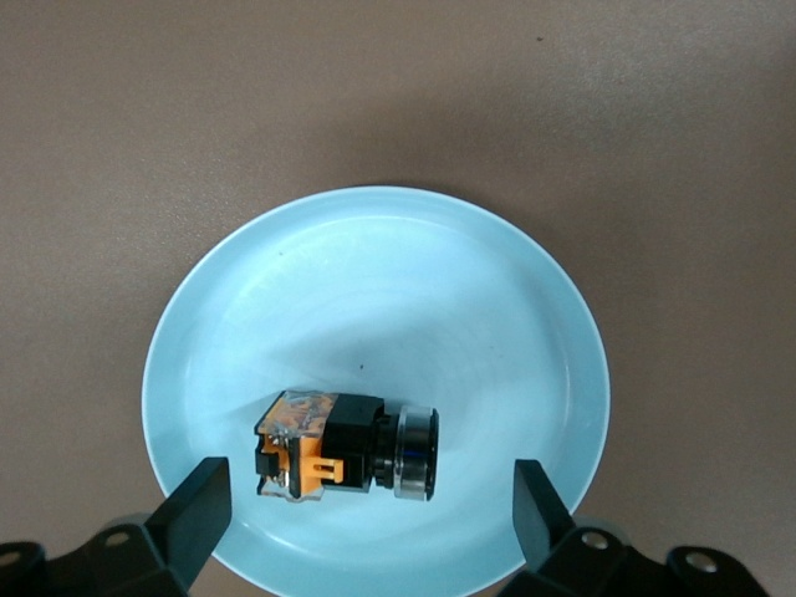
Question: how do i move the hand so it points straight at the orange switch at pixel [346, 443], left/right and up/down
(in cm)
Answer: 1.0 cm to the left, then 1.2 cm up

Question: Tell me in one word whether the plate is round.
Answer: Yes

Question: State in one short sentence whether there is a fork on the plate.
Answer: No, there is no fork on the plate.

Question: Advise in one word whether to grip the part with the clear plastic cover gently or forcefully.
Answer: Gently

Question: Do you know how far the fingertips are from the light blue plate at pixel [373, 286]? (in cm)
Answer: about 7.4 cm

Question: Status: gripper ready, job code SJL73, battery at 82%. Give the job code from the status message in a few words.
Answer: The job code is SJL73.

